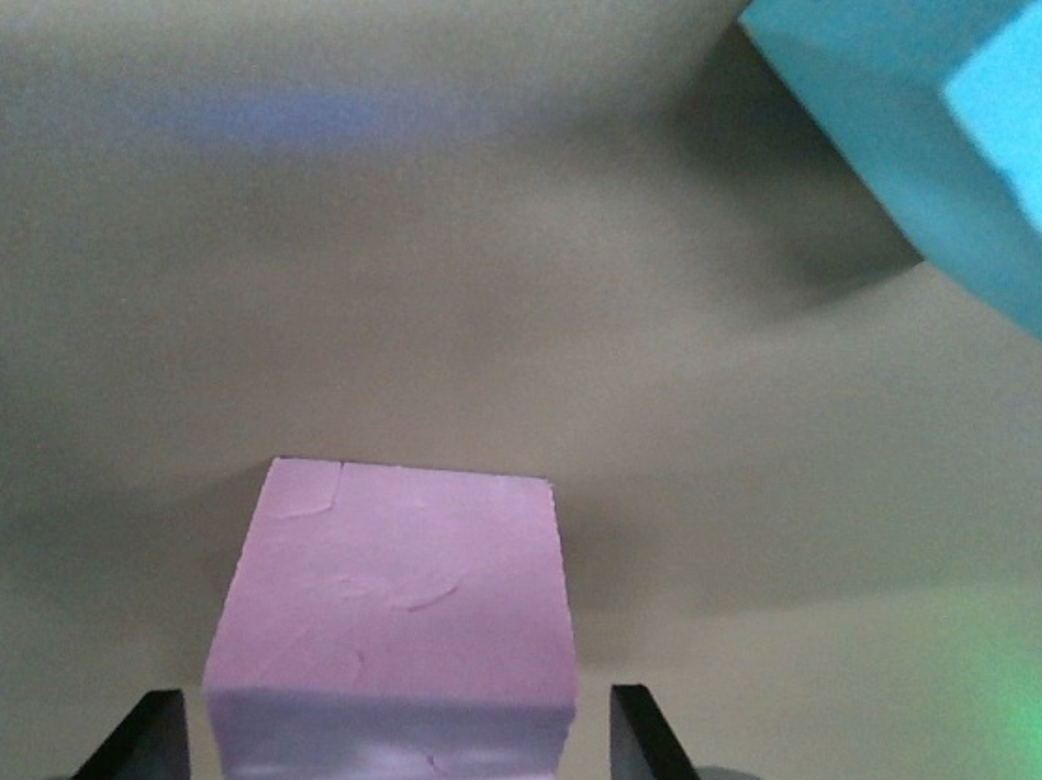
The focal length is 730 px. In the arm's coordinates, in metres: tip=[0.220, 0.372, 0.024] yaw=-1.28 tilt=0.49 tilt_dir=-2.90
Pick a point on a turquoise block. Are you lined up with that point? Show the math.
Turquoise block: pixel (919, 77)
Where the gripper would land: (401, 698)
Gap right in the picture ≈ 0.058 m
Gap up in the picture ≈ 0.131 m
Picture right, in the arm's axes = (cos(yaw), sin(yaw)) = (cos(-1.28), sin(-1.28)) = (0.287, -0.958)
Picture up, in the arm's axes = (-sin(yaw), cos(yaw)) = (0.958, 0.287)
Move = gap right * picture right + gap up * picture up = 0.058 * (0.287, -0.958) + 0.131 * (0.958, 0.287) = (0.142, -0.018) m
Goal = tip + move = (0.220, 0.372) + (0.142, -0.018) = (0.362, 0.354) m
Length of the move = sqrt(0.142^2 + (-0.018)^2) = 0.143 m
Lined up (within 0.02 m)? 0.143 >= 0.02, so no
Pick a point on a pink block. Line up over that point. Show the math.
Pink block: pixel (393, 670)
Where the gripper would land: (401, 698)
Gap right in the picture ≈ 0.003 m
Gap up in the picture ≈ 0.044 m
Picture right, in the arm's axes = (cos(yaw), sin(yaw)) = (cos(-1.28), sin(-1.28)) = (0.287, -0.958)
Picture up, in the arm's axes = (-sin(yaw), cos(yaw)) = (0.958, 0.287)
Move = gap right * picture right + gap up * picture up = 0.003 * (0.287, -0.958) + 0.044 * (0.958, 0.287) = (0.043, 0.010) m
Goal = tip + move = (0.220, 0.372) + (0.043, 0.010) = (0.263, 0.382) m
Length of the move = sqrt(0.043^2 + 0.010^2) = 0.044 m
Already lined up (within 0.02 m)? 0.044 >= 0.02, so no
